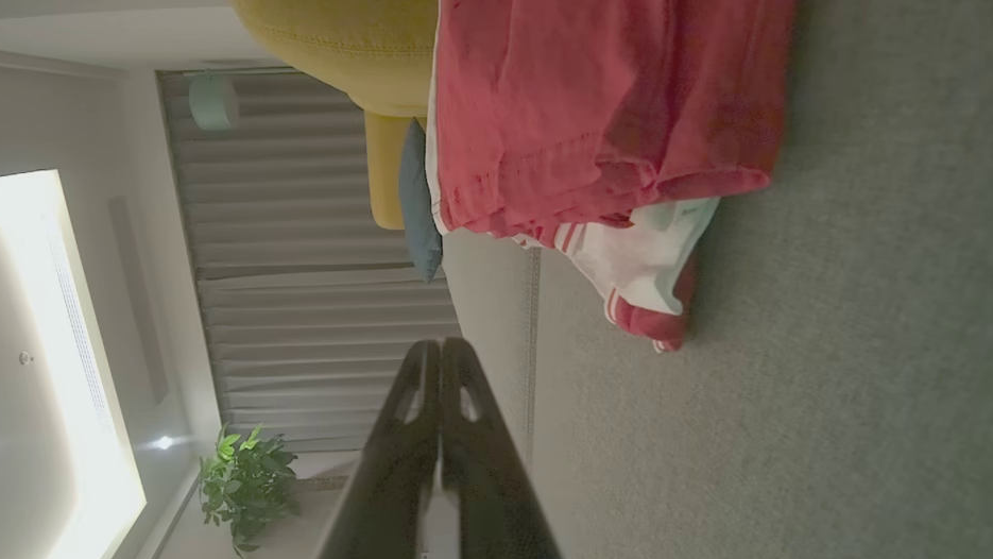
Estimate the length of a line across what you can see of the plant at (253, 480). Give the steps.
Real span ≈ 70.2 cm
Opposite edges: (205, 521), (287, 452)
Apparent span = √((287 − 205)² + (521 − 452)²) = 107 px
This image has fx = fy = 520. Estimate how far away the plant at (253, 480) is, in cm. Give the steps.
Distance = focal length × real span / apparent span = 520 × 70.2 / 107 = 341.2 cm
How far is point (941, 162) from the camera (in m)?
0.109
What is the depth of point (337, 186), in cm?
377.4
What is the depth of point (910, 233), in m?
0.117
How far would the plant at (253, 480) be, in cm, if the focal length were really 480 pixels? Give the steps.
Distance = focal length × real span / apparent span = 480 × 70.2 / 107 = 314.9 cm
